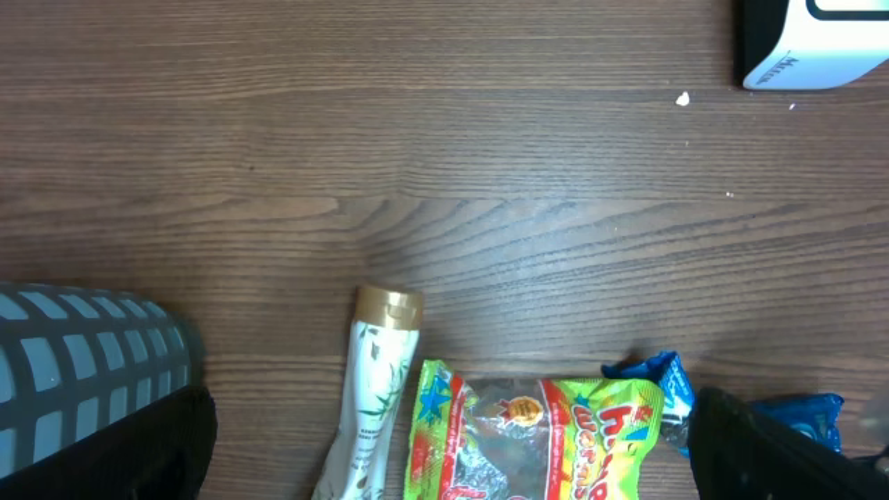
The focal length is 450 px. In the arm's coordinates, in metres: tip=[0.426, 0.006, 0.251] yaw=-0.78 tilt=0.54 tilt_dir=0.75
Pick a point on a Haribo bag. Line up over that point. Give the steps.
Haribo bag: at (517, 439)
Where the gripper would land: (437, 321)
Gap right in the picture ~ 0.055 m
Gap up in the picture ~ -0.077 m
Picture right, in the arm's axes = (cos(yaw), sin(yaw)) = (cos(-0.78), sin(-0.78)) = (0.711, -0.703)
Picture up, in the arm's axes = (-sin(yaw), cos(yaw)) = (0.703, 0.711)
Move = gap right * picture right + gap up * picture up = 0.055 * (0.711, -0.703) + (-0.077) * (0.703, 0.711) = (-0.015, -0.093) m
New position = tip + move = (0.426, 0.006) + (-0.015, -0.093) = (0.411, -0.087) m
Length of the move = sqrt((-0.015)**2 + (-0.093)**2) = 0.094 m
Already lined up (within 0.02 m)? 0.094 >= 0.02, so no
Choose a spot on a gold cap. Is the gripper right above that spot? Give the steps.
Gold cap: at (386, 306)
Where the gripper would land: (437, 321)
Gap right in the picture ~ -0.034 m
Gap up in the picture ~ 0.013 m
Picture right, in the arm's axes = (cos(yaw), sin(yaw)) = (cos(-0.78), sin(-0.78)) = (0.711, -0.703)
Picture up, in the arm's axes = (-sin(yaw), cos(yaw)) = (0.703, 0.711)
Move = gap right * picture right + gap up * picture up = -0.034 * (0.711, -0.703) + 0.013 * (0.703, 0.711) = (-0.015, 0.033) m
New position = tip + move = (0.426, 0.006) + (-0.015, 0.033) = (0.411, 0.039) m
Length of the move = sqrt((-0.015)**2 + 0.033**2) = 0.036 m
Lined up (within 0.02 m)? 0.036 >= 0.02, so no
